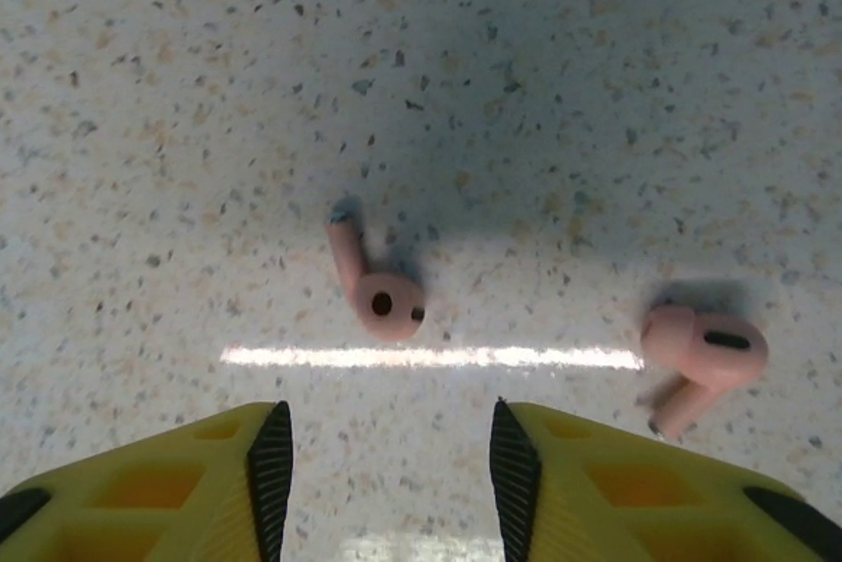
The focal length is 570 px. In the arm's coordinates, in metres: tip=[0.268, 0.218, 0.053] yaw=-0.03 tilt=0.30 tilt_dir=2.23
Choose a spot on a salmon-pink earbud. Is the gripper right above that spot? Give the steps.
Salmon-pink earbud: pixel (377, 291)
Going straight down, the gripper lands at: (424, 328)
Error right in the image ≈ -0.010 m
Error up in the image ≈ 0.010 m
Image right, in the arm's axes = (cos(yaw), sin(yaw)) = (cos(-0.03), sin(-0.03)) = (1.000, -0.030)
Image up, in the arm's axes = (-sin(yaw), cos(yaw)) = (0.030, 1.000)
Move = error right × image right + error up × image up = -0.010 × (1.000, -0.030) + 0.010 × (0.030, 1.000) = (-0.010, 0.010) m
New position = tip + move = (0.268, 0.218) + (-0.010, 0.010) = (0.258, 0.228) m
Distance to move = √((-0.010)² + 0.010²) = 0.014 m
Lined up (within 0.02 m)? 0.014 < 0.02, so yes
